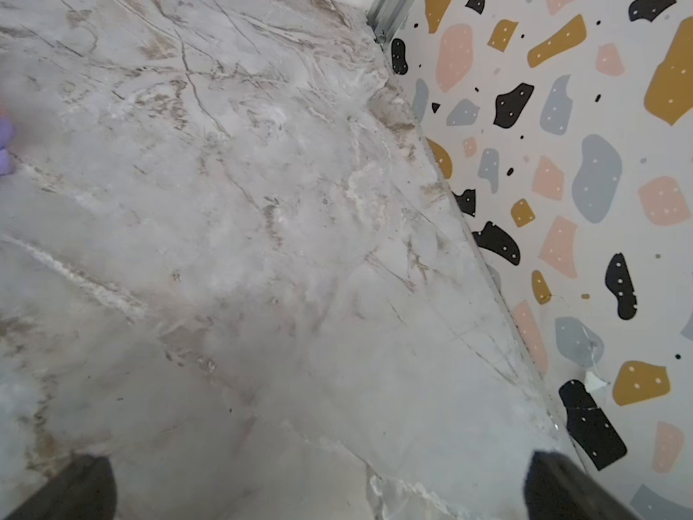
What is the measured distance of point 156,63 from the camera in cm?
27.7

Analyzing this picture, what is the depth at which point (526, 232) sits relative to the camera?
0.378 metres

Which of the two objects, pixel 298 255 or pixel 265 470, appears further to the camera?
pixel 298 255

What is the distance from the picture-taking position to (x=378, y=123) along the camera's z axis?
14.36 inches

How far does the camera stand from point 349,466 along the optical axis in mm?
216

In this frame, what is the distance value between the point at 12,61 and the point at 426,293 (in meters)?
0.276

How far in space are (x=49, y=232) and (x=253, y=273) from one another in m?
0.099

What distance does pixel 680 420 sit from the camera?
299 mm

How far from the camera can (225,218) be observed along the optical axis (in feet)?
0.809

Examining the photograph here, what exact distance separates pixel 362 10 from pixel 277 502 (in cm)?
46.9

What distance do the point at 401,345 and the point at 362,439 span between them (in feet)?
0.196

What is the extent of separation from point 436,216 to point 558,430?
0.154 meters

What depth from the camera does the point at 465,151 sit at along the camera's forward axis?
0.423 meters

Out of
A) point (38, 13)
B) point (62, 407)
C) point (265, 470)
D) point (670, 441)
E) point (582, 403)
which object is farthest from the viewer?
point (582, 403)

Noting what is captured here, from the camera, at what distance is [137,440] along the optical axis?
0.177 metres

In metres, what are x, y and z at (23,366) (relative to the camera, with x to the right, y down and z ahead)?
(-0.128, 0.039, 0.169)

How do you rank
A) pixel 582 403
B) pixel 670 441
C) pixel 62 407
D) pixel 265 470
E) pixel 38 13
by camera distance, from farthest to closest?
pixel 582 403 > pixel 670 441 > pixel 38 13 > pixel 265 470 > pixel 62 407

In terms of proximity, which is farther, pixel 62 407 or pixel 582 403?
pixel 582 403

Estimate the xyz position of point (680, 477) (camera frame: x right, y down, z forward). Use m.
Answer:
(0.211, 0.127, 0.302)

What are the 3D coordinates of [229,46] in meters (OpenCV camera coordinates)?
(-0.091, -0.153, 0.322)

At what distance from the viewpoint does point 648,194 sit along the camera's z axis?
0.304 m

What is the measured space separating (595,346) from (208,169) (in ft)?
0.978
